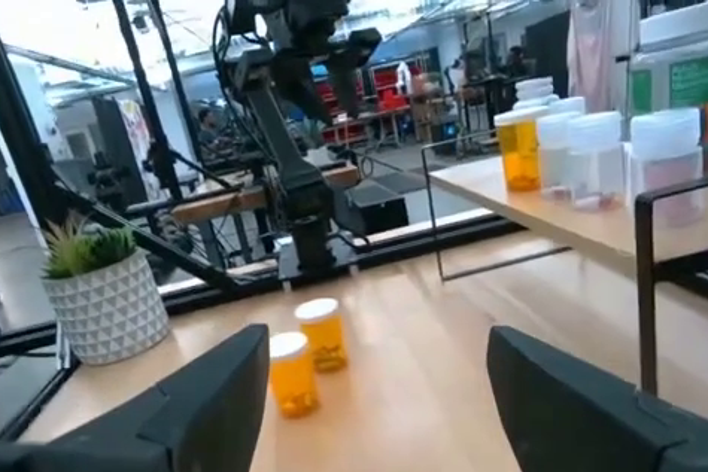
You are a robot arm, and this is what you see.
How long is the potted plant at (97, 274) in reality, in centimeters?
Best guess, 18.9 cm.
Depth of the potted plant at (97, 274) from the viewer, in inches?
It's roughly 23.8 in from the lens.
